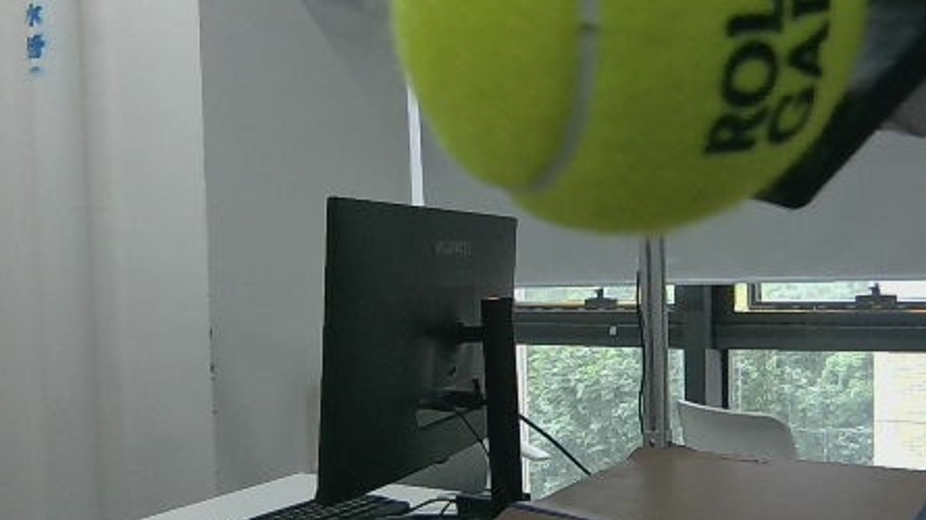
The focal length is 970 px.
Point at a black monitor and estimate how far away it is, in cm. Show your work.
Position in the image: (419, 277)
Opposite edges: (420, 470), (429, 208)
Span in the image = sqrt((429 - 420)^2 + (470 - 208)^2) = 262 px
Physical span ≈ 31.4 cm
Depth = focal length * physical span / span in the image = 970 * 31.4 / 262 = 116.3 cm
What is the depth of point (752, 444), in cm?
204.5
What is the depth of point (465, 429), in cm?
126.1
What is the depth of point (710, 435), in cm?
210.8
